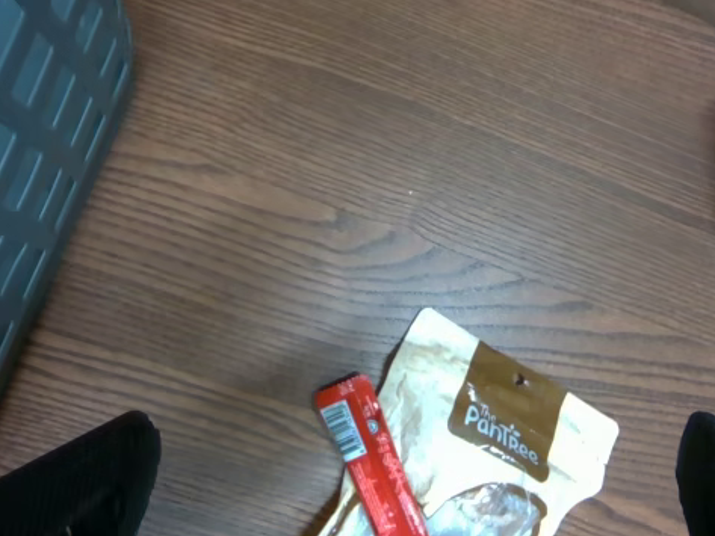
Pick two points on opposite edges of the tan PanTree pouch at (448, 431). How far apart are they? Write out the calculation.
True size ≈ 13.7 cm
Opposite edges: (381, 391), (571, 505)
Size in pixels = √((571 − 381)² + (505 − 391)²) = 222 px
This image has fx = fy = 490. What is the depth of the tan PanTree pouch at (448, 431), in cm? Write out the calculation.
Distance = focal length × true size ÷ size in pixels = 490 × 13.7 ÷ 222 = 30.2 cm
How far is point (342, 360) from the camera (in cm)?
29.9
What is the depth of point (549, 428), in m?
0.307
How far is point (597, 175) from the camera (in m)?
0.353
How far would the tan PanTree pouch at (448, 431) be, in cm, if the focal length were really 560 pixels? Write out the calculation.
Distance = focal length × true size ÷ size in pixels = 560 × 13.7 ÷ 222 = 34.6 cm
